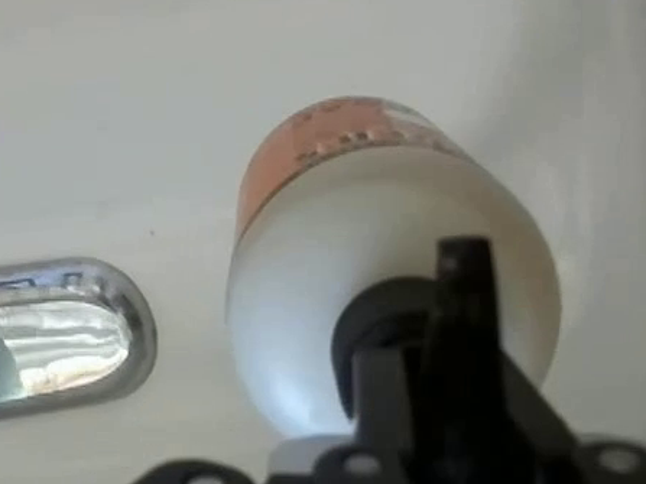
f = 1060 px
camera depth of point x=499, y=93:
36.0 cm
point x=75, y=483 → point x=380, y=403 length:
28.1 cm
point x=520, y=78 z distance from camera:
35.6 cm
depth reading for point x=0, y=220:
56.4 cm
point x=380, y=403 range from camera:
14.6 cm
